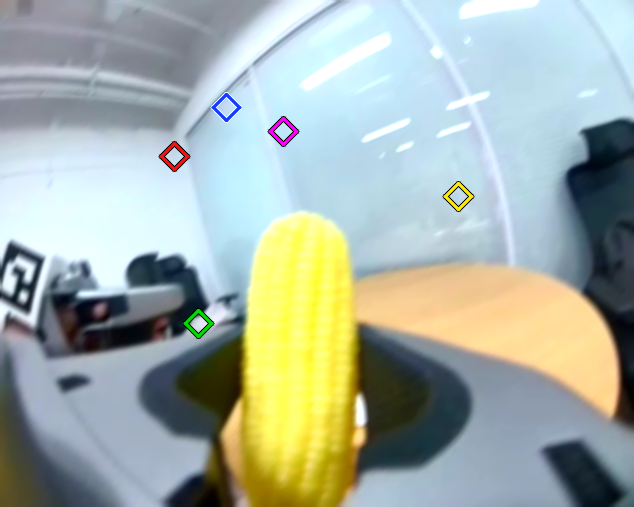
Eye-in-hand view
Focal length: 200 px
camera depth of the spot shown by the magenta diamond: 1.1 m
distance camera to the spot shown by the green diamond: 1.5 m
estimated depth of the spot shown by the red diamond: 1.7 m
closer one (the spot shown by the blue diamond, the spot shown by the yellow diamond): the spot shown by the yellow diamond
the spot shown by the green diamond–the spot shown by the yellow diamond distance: 2.0 m
